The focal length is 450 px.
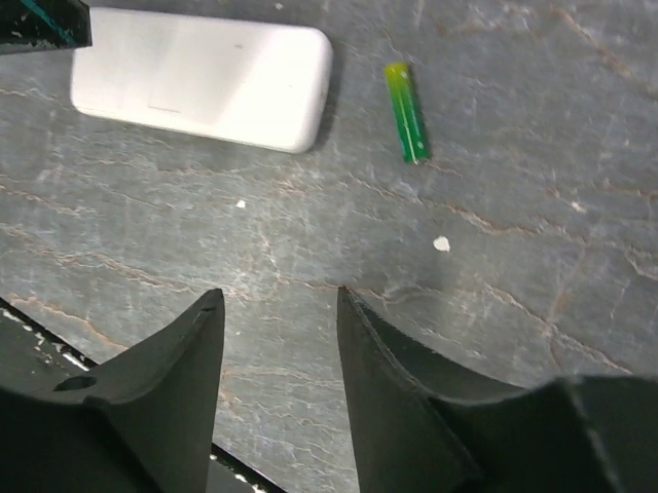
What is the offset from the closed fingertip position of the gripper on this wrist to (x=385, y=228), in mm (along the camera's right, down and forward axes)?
(42, -26, 61)

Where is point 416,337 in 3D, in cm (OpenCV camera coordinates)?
(4.0, 4.2, 21.0)

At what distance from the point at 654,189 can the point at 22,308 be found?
33.1cm

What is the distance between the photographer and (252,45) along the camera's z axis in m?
0.20

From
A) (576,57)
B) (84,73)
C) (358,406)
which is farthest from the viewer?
(84,73)

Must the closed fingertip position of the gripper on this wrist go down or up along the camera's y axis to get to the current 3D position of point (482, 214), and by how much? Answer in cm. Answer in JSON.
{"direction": "up", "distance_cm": 3.2}

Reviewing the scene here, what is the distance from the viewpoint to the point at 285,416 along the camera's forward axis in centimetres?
22.6

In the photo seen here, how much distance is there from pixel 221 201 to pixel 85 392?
16.9 centimetres

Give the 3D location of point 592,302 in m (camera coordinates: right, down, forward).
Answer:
(0.109, 0.023, 0.195)

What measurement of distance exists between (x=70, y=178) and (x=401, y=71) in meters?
0.19

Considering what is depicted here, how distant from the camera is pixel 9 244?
25.5 centimetres

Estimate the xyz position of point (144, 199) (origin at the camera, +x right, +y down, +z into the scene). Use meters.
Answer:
(-0.101, -0.026, 0.233)

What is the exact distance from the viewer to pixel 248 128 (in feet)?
0.66

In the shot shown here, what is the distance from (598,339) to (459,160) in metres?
0.09

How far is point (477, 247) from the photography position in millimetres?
202

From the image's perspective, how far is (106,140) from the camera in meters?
0.23

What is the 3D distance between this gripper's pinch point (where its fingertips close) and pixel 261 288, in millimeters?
77

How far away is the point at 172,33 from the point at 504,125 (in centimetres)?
15.7

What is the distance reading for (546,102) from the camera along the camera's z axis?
0.19 metres

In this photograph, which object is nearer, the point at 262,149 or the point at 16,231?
the point at 262,149

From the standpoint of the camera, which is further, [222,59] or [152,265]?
[152,265]

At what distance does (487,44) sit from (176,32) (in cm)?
14.0

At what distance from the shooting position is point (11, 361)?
0.26m

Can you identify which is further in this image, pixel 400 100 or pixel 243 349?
pixel 243 349

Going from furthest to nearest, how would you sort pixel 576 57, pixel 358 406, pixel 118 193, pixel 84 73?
pixel 118 193, pixel 84 73, pixel 576 57, pixel 358 406

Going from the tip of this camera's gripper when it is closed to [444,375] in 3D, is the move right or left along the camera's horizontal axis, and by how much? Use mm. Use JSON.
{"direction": "right", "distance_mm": 36}

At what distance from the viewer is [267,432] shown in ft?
0.75
